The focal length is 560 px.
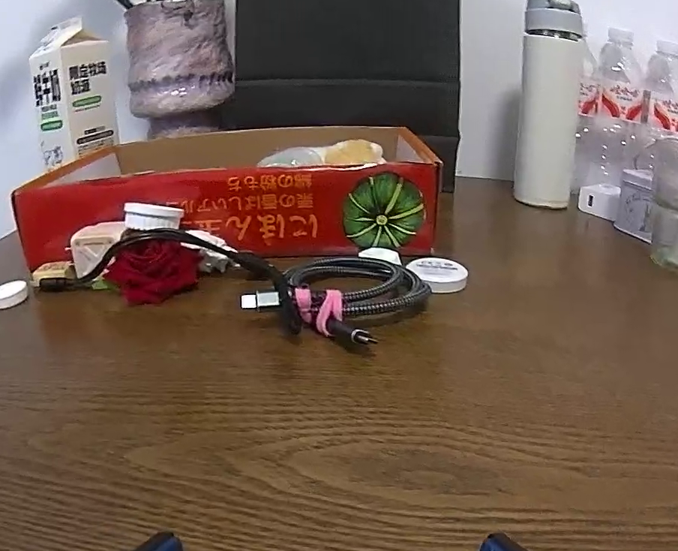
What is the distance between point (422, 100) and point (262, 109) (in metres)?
0.183

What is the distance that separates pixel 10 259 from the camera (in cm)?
46.9

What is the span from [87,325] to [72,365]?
0.162 feet

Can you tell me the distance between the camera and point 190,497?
19.0cm

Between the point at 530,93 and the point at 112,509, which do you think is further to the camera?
the point at 530,93

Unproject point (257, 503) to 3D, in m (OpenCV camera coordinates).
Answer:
(-0.030, 0.081, 0.187)

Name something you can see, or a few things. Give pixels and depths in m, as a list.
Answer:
- white-lidded jar (153, 218): 0.359 m
- black paper bag (348, 19): 0.590 m
- white round cap (9, 294): 0.361 m
- white flask (549, 101): 0.546 m
- red cardboard box (226, 221): 0.404 m

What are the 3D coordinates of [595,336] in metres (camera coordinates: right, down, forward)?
(0.153, 0.031, 0.309)

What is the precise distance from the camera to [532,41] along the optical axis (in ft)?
1.756

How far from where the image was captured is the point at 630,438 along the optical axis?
0.219m

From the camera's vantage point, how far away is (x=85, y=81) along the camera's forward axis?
1.900 ft

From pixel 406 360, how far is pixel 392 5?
45.8cm

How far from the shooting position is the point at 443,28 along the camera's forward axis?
1.856 ft

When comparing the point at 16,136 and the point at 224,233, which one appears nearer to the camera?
the point at 224,233

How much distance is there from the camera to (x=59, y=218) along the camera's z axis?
1.311ft

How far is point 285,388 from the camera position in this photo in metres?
0.255

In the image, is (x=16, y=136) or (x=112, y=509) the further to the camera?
(x=16, y=136)

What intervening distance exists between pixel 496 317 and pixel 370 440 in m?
0.142
